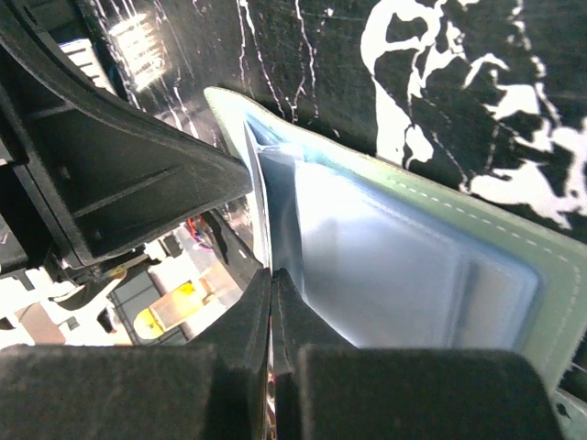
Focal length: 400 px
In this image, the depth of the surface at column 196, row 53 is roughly 17.6 cm.
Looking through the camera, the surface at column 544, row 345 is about 8.2 cm away.
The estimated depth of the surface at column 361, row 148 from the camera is 10.9 cm.
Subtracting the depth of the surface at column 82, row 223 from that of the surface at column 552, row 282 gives -8.1 cm.
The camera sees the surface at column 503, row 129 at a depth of 7.0 cm.
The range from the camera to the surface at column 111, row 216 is 16.9 cm.
